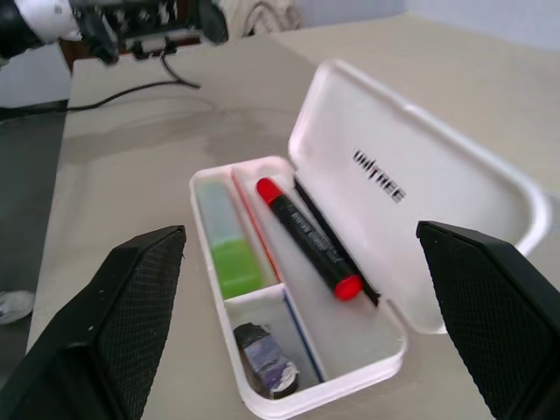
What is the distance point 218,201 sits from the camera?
28.8cm

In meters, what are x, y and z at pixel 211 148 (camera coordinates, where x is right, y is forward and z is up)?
(-0.073, 0.390, 0.068)

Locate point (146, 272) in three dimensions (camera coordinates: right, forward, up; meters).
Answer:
(-0.027, 0.073, -0.013)

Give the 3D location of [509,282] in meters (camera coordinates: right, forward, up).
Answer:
(0.044, 0.065, -0.014)

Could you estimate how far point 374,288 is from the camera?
215 millimetres

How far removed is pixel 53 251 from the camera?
0.27 meters

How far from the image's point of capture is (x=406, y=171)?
0.22 m

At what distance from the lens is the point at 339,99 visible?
27.5cm

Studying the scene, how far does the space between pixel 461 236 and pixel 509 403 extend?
0.04m

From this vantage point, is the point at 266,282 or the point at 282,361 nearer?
the point at 282,361

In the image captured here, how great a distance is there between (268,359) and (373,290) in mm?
79

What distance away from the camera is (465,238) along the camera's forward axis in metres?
0.08

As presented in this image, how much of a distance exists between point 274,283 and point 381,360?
8.4 cm

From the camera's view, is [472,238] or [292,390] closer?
[472,238]

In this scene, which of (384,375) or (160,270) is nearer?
(160,270)

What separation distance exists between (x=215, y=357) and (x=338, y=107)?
0.20m

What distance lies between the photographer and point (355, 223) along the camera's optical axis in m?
0.25

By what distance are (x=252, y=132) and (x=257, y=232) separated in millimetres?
191

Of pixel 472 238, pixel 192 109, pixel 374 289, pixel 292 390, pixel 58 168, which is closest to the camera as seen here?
pixel 472 238

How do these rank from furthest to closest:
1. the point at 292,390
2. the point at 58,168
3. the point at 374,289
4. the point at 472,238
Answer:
the point at 58,168 → the point at 374,289 → the point at 292,390 → the point at 472,238

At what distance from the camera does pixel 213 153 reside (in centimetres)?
38.2

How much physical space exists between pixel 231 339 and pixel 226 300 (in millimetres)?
26

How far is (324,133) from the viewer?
0.29 meters
